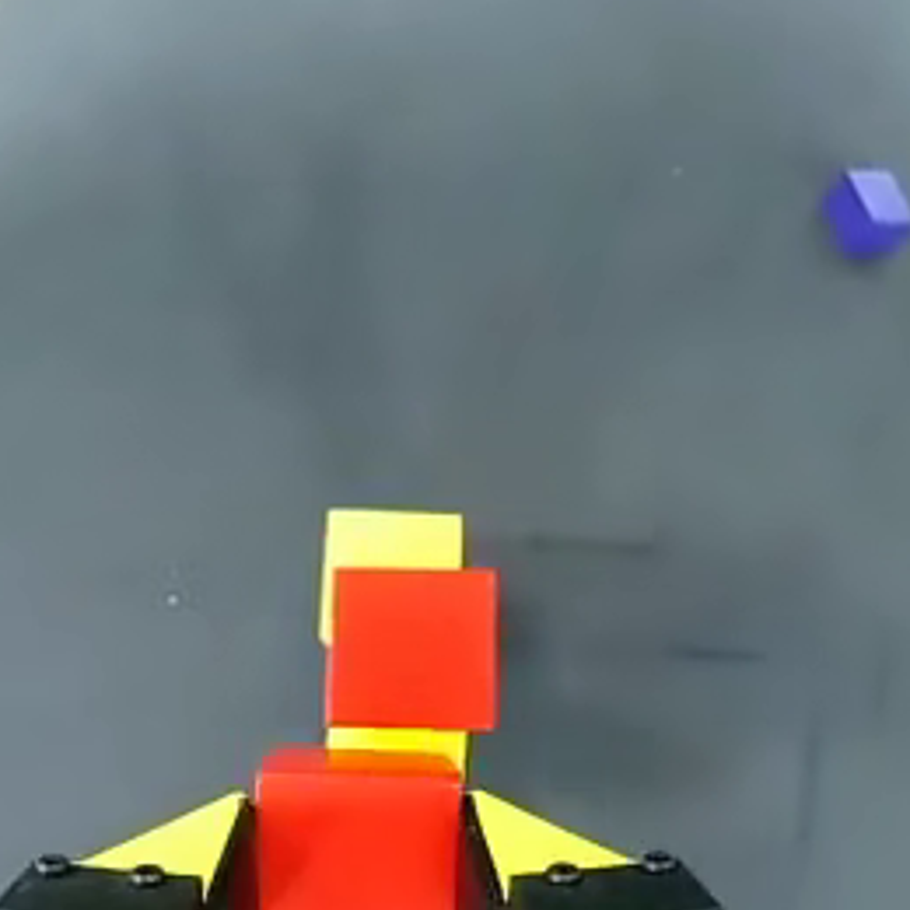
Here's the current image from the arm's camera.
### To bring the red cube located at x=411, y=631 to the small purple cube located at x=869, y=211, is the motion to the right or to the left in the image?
right

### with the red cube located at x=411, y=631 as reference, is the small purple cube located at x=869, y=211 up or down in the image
up

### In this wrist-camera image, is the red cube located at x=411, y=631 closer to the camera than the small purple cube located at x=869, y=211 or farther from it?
closer

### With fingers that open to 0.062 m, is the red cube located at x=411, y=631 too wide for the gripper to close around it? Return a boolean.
false

